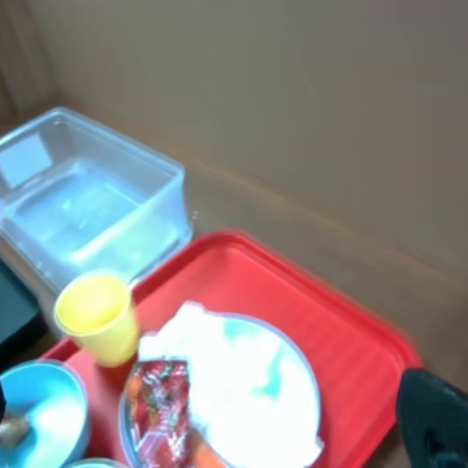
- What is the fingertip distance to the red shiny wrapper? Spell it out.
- thirty centimetres
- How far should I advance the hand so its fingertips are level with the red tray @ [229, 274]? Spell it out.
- thirty-eight centimetres
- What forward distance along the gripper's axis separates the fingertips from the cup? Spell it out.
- thirty-one centimetres
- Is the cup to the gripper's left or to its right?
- left
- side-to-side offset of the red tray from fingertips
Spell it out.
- four centimetres right
